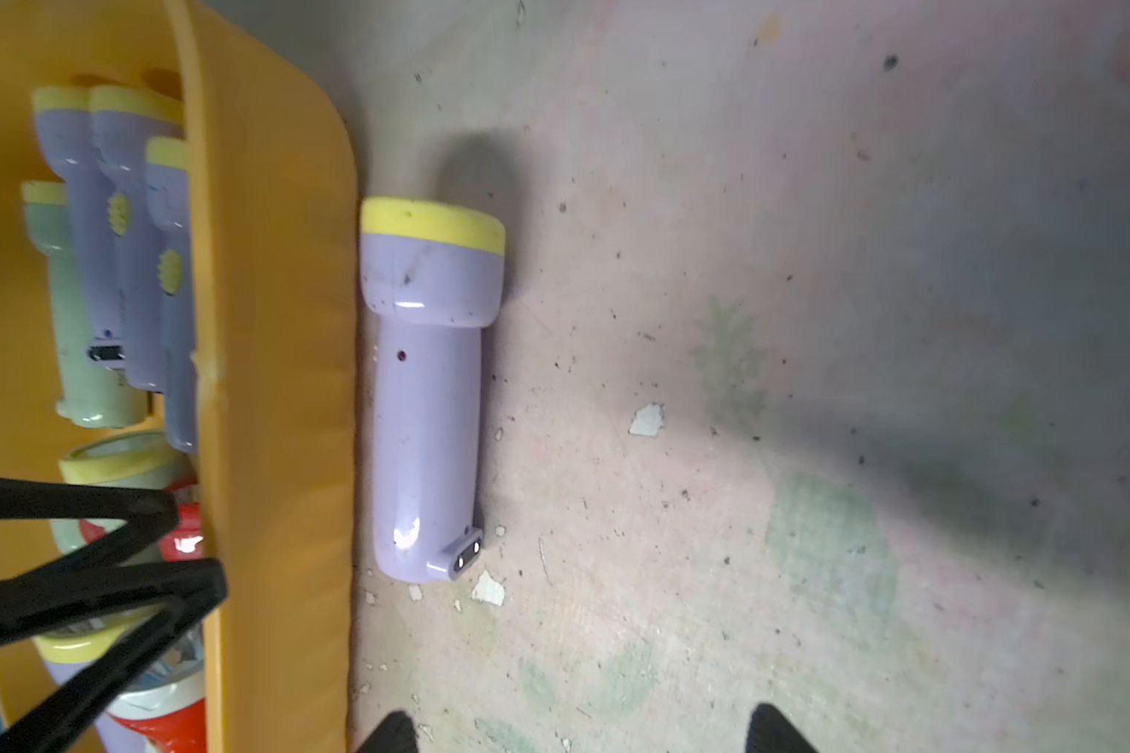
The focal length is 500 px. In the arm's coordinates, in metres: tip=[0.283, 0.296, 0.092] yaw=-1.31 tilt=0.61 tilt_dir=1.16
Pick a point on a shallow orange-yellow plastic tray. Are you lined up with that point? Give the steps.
Shallow orange-yellow plastic tray: at (25, 38)
Where the gripper would land, going straight down: (686, 587)
Gap right in the image ~ -0.236 m
Gap up in the image ~ 0.182 m
Image right, in the arm's axes = (cos(yaw), sin(yaw)) = (cos(-1.31), sin(-1.31)) = (0.258, -0.966)
Image up, in the arm's axes = (-sin(yaw), cos(yaw)) = (0.966, 0.258)
Move = gap right * image right + gap up * image up = -0.236 * (0.258, -0.966) + 0.182 * (0.966, 0.258) = (0.115, 0.275) m
New position = tip + move = (0.283, 0.296) + (0.115, 0.275) = (0.398, 0.571) m
Distance to move = sqrt(0.115**2 + 0.275**2) = 0.298 m
Lined up (within 0.02 m)? 0.298 >= 0.02, so no
